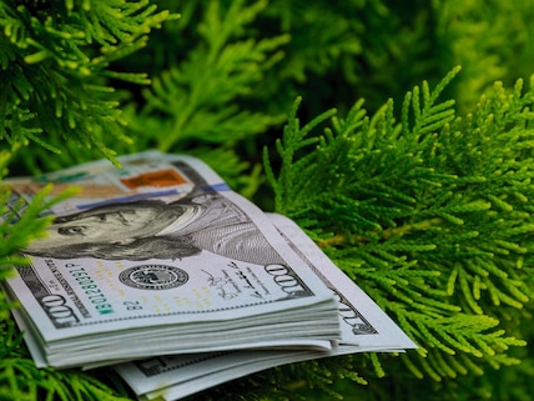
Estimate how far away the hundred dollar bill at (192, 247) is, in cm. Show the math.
Endpoints: (22, 314), (325, 284)
Physical span ≈ 7.2 cm
Apparent span = sqrt((325 - 22)^2 + (314 - 284)^2) = 304 px
Focal length ≈ 2200 px
Depth = focal length * physical span / apparent span = 2200 * 7.2 / 304 = 52.1 cm
